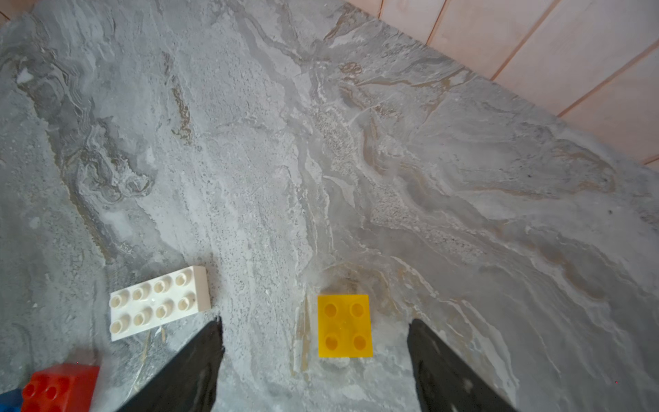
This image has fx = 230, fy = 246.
### After rotating the image 360 degrees, does the yellow brick @ [345, 325] appear to the left of the white brick @ [158, 304]?
no

### From the camera's view, to catch the yellow brick @ [345, 325] before it topples sideways into the white brick @ [158, 304], put the support on its right or left side?
left

